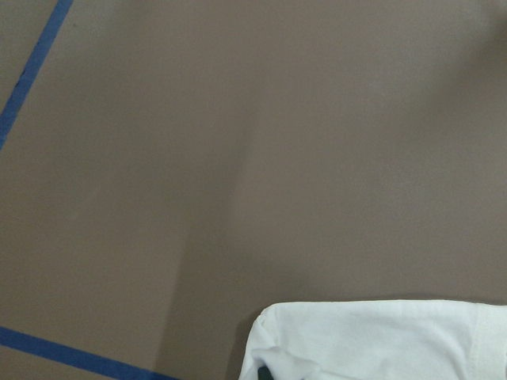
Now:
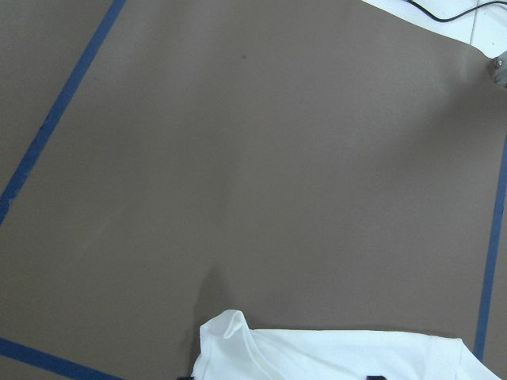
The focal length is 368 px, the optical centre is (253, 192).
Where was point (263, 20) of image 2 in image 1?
out of view
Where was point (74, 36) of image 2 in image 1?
out of view
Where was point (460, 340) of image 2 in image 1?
out of view
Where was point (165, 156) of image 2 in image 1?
[159, 111]
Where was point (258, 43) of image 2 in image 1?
out of view
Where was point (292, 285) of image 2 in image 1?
[314, 252]
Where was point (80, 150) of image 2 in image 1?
[62, 107]
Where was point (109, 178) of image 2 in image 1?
[97, 138]
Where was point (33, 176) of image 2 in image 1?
[11, 139]
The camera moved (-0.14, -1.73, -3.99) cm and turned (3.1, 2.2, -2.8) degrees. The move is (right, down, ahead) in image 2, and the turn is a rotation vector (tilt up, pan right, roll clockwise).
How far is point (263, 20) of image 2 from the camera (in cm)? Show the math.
Same point in image 1: out of view, so can't triangulate
Estimated depth ≈ 34.8 cm
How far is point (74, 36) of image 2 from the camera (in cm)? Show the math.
Same point in image 1: out of view, so can't triangulate
Estimated depth ≈ 30.8 cm
